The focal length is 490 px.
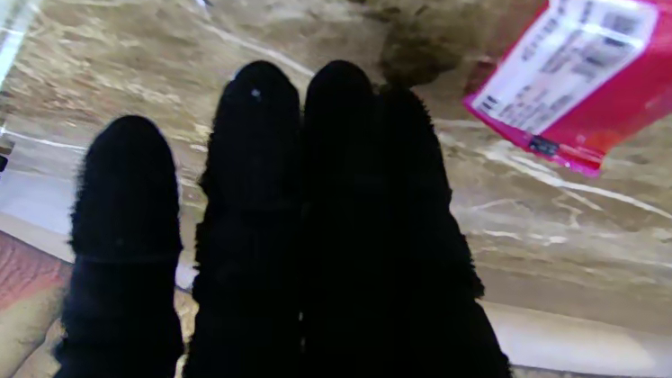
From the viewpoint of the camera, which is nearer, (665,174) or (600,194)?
(665,174)

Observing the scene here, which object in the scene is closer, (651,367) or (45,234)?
(651,367)

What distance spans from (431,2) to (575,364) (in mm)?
380

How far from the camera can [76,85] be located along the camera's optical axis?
194 mm

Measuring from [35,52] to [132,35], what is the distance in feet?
0.182

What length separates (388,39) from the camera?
0.110 m

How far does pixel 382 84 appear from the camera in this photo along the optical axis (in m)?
0.133

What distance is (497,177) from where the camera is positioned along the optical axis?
0.613 feet

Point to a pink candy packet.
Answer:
(627, 41)

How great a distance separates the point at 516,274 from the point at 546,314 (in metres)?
0.044

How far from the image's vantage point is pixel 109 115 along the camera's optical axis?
22.5cm

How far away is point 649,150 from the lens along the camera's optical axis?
0.138 m

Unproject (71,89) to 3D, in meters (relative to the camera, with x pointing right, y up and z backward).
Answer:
(-0.108, 0.041, -0.198)

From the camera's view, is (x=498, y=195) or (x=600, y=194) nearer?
(x=600, y=194)

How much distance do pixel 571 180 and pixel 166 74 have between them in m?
0.143

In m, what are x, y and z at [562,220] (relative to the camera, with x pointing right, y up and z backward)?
(0.101, -0.014, -0.222)

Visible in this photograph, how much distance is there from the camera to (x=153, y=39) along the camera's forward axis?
136 millimetres

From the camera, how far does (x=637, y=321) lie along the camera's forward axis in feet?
1.270
